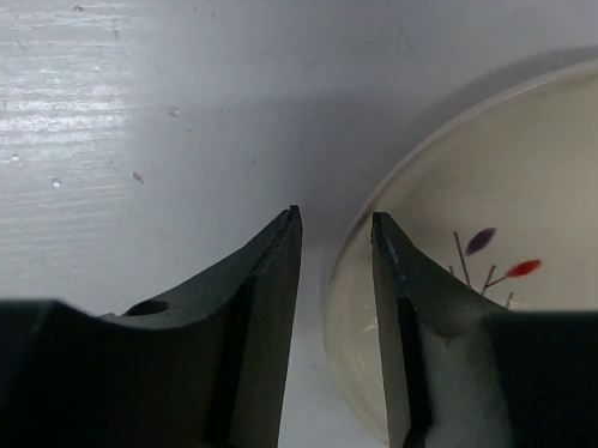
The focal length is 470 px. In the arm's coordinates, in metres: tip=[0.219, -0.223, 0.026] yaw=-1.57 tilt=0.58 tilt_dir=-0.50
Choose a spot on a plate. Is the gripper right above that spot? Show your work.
Plate: at (579, 193)
Where the gripper would land: (322, 197)
Error right in the image ≈ 0.094 m
Error up in the image ≈ -0.002 m
Image right, in the arm's axes = (cos(yaw), sin(yaw)) = (cos(-1.57), sin(-1.57)) = (0.001, -1.000)
Image up, in the arm's axes = (-sin(yaw), cos(yaw)) = (1.000, 0.001)
Move = error right * image right + error up * image up = 0.094 * (0.001, -1.000) + (-0.002) * (1.000, 0.001) = (-0.002, -0.094) m
New position = tip + move = (0.219, -0.223) + (-0.002, -0.094) = (0.217, -0.317) m
Length of the move = sqrt((-0.002)^2 + (-0.094)^2) = 0.094 m
Lined up (within 0.02 m)? 0.094 >= 0.02, so no
